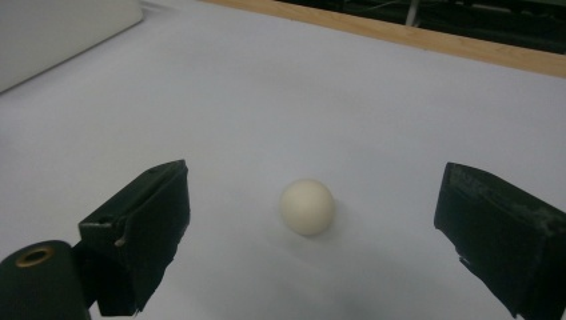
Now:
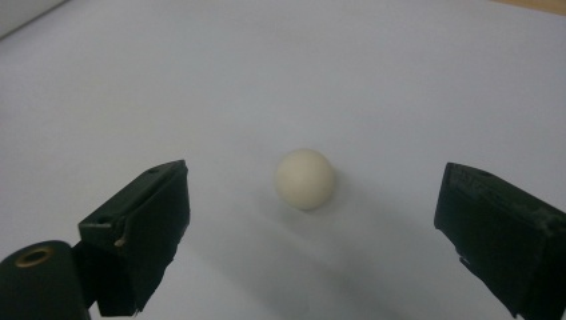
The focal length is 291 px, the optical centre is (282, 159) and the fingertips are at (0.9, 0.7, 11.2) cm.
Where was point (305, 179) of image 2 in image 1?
[309, 204]
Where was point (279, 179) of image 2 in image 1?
[284, 205]
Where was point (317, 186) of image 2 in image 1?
[319, 212]
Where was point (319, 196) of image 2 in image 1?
[321, 222]
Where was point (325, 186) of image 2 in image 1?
[326, 213]
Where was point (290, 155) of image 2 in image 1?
[294, 184]
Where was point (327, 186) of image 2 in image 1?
[329, 213]
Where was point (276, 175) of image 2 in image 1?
[281, 202]
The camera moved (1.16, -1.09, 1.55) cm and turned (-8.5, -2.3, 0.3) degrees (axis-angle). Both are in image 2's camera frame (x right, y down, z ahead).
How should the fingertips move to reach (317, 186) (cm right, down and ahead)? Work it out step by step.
Match in image 1: (319, 212)
Lens distortion: small
With the camera's turn undone = (319, 212) rotated by (8.5, 2.3, -0.3) degrees = (330, 168)
Disparity in y = 168 − 186 = -18 px
Pixels from centre = 168 − 159 = 9 px
Depth = (focal length × move down − pixels from centre × move ahead) / disparity = (291 × (-1.09) − 9 × 1.55) / (-18) = (-317.19 − 13.95) / (-18) = -331.14 / (-18) = 18.4 cm
Right of the camera = (x − centre x) × depth / focal length = (317 − 282) × 18.4 / 291 = 2.2 cm
Down from the camera = (y − centre y) × depth / focal length = (186 − 159) × 18.4 / 291 = 1.7 cm
From the fingertips = (right, down, depth) − fingertips = (2.2, 1.7, 18.4) − (0.9, 0.7, 11.2) = (1.3, 1.0, 7.2) cm
Between the fingers? no
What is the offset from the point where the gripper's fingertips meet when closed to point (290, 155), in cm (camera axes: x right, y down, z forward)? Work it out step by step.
Match in image 1: (294, 184)
Lens distortion: small
With the camera's turn undone = (294, 184) rotated by (8.5, 2.3, -0.3) degrees = (306, 141)
Disparity in x = 306 − 290 = 16 px
Pixels from centre = 306 − 282 = 24 px
Depth = (focal length × move right − pixels from centre × move ahead) / disparity = (291 × 1.16 − 24 × 1.55) / 16 = (337.56 − 37.2) / 16 = 300.36 / 16 = 18.8 cm
Right of the camera = (x − centre x) × depth / focal length = (290 − 282) × 18.8 / 291 = 0.5 cm
Down from the camera = (y − centre y) × depth / focal length = (155 − 159) × 18.8 / 291 = -0.3 cm
From the fingertips = (right, down, depth) − fingertips = (0.5, -0.3, 18.8) − (0.9, 0.7, 11.2) = (-0.4, -1.0, 7.6) cm
Between the fingers? no
